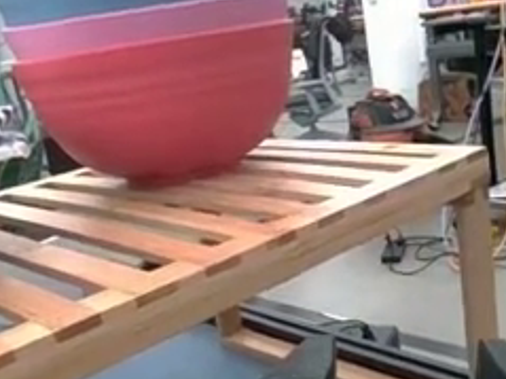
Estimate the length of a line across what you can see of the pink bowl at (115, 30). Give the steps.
Actual size ≈ 12.7 cm
Edges: (10, 45), (285, 4)
Apparent size = sqrt((285 - 10)^2 + (45 - 4)^2) = 278 px
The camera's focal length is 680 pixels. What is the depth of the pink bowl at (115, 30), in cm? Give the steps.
Distance from the camera = focal length * actual size / apparent size = 680 * 12.7 / 278 = 31.1 cm
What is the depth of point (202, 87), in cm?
31.2
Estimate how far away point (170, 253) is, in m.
0.247
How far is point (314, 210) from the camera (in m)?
0.283
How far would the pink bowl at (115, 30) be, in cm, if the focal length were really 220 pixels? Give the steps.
Distance from the camera = focal length * actual size / apparent size = 220 * 12.7 / 278 = 10.1 cm
